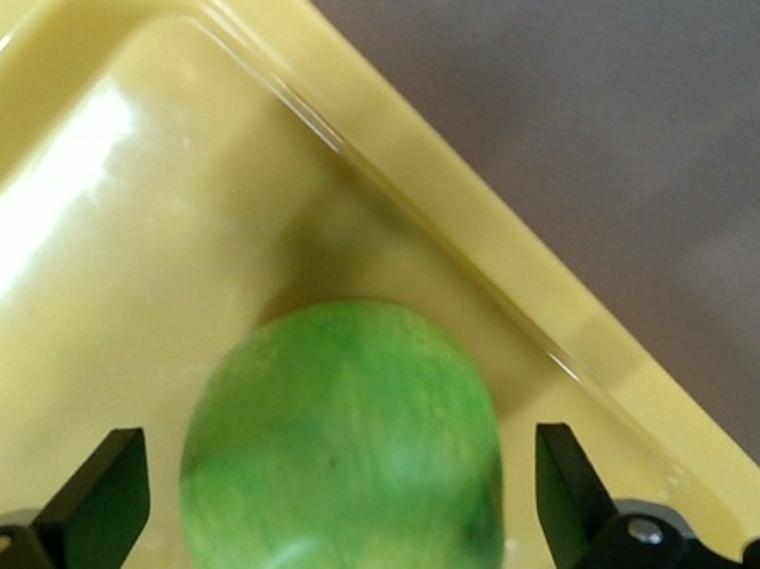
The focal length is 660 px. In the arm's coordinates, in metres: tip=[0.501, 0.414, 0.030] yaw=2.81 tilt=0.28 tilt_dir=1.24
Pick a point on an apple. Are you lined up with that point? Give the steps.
Apple: pixel (341, 472)
Going straight down, the gripper lands at: (342, 438)
Error right in the image: about 0.002 m
Error up in the image: about 0.019 m, after correcting for the viewing angle (in raw pixels, the point is below the landing spot)
Image right, in the arm's axes = (cos(yaw), sin(yaw)) = (cos(2.81), sin(2.81)) = (-0.946, 0.326)
Image up, in the arm's axes = (-sin(yaw), cos(yaw)) = (-0.326, -0.946)
Move = error right * image right + error up * image up = 0.002 * (-0.946, 0.326) + 0.019 * (-0.326, -0.946) = (-0.008, -0.017) m
Goal = tip + move = (0.501, 0.414) + (-0.008, -0.017) = (0.493, 0.397) m
Length of the move = sqrt((-0.008)^2 + (-0.017)^2) = 0.019 m
Lined up (within 0.02 m)? 0.019 < 0.02, so yes
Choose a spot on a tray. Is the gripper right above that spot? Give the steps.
Tray: pixel (130, 154)
Going straight down, the gripper lands at: (342, 438)
Error right in the image: about -0.050 m
Error up in the image: about 0.066 m
Image right, in the arm's axes = (cos(yaw), sin(yaw)) = (cos(2.81), sin(2.81)) = (-0.946, 0.326)
Image up, in the arm's axes = (-sin(yaw), cos(yaw)) = (-0.326, -0.946)
Move = error right * image right + error up * image up = -0.050 * (-0.946, 0.326) + 0.066 * (-0.326, -0.946) = (0.026, -0.079) m
Goal = tip + move = (0.501, 0.414) + (0.026, -0.079) = (0.527, 0.335) m
Length of the move = sqrt(0.026^2 + (-0.079)^2) = 0.083 m
Lined up (within 0.02 m)? 0.083 >= 0.02, so no
